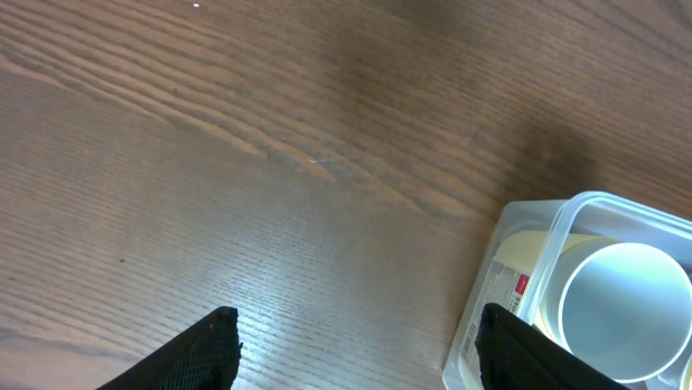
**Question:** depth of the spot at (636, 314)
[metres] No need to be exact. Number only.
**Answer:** 0.22

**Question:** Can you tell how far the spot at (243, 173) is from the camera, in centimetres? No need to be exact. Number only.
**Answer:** 29

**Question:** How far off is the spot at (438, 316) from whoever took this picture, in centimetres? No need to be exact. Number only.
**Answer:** 30

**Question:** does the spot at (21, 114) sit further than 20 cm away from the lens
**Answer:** yes

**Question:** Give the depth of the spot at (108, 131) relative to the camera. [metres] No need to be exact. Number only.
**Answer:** 0.28

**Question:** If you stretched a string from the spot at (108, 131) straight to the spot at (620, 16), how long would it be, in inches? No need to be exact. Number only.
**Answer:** 17

